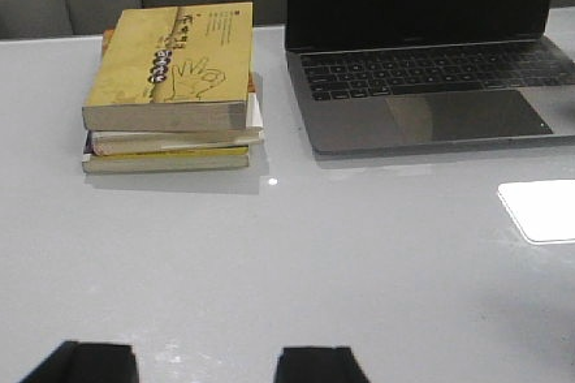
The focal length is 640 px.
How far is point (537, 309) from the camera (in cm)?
44.8
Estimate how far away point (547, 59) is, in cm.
70.0
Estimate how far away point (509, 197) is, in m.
0.54
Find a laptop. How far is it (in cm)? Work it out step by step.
Location: (416, 55)
Opposite edges: (286, 56), (566, 56)
Apparent span = 566 - 286 = 280 px
Physical span: about 30.3 cm
Distance = focal length * physical span / apparent span = 640 * 30.3 / 280 = 69.3 cm
